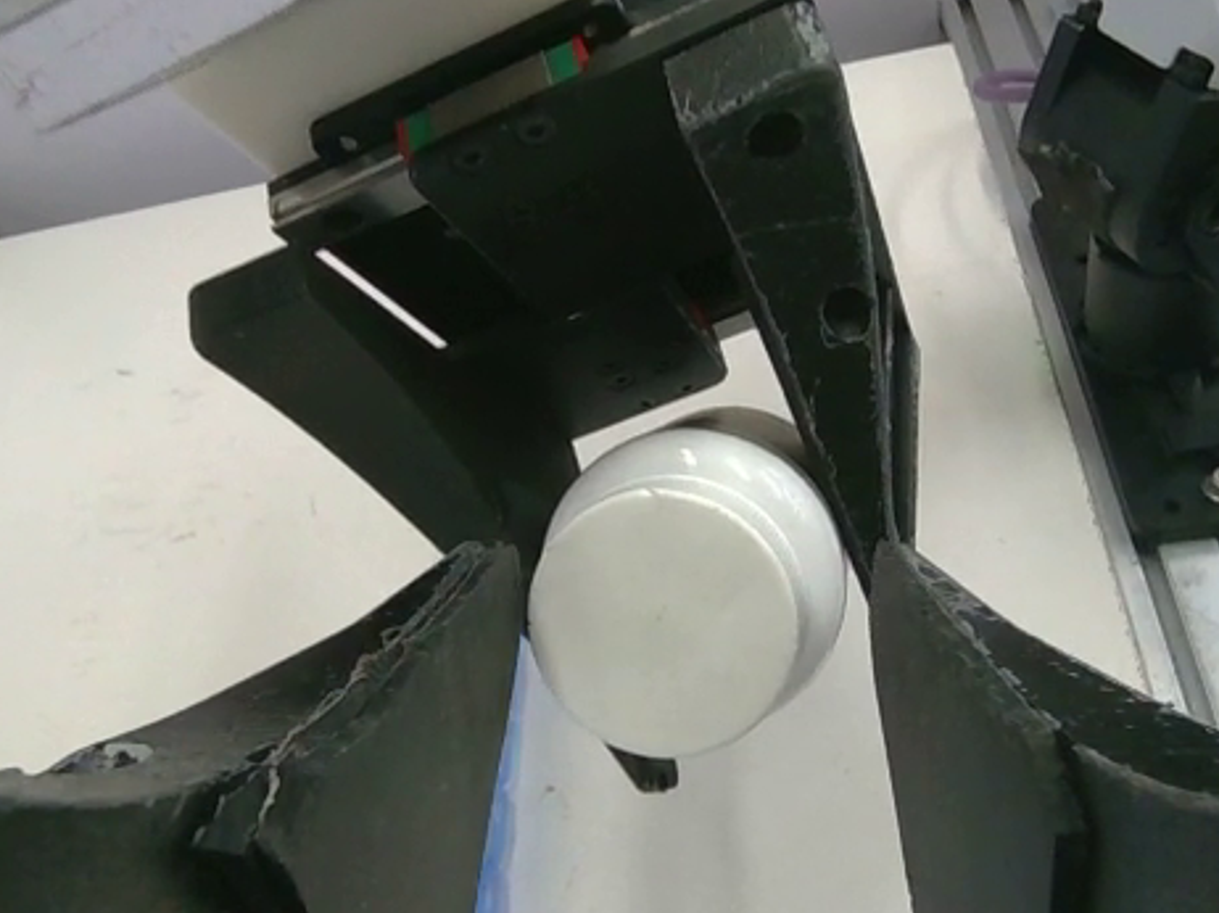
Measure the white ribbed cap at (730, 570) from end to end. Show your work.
Actual size ~ 4.9 cm
Opposite edges: (537, 656), (836, 523)
Size in pixels = sqrt((836 - 537)**2 + (656 - 523)**2) = 327 px
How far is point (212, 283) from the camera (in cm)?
15.0
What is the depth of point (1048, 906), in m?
0.07
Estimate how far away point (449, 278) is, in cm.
17.4
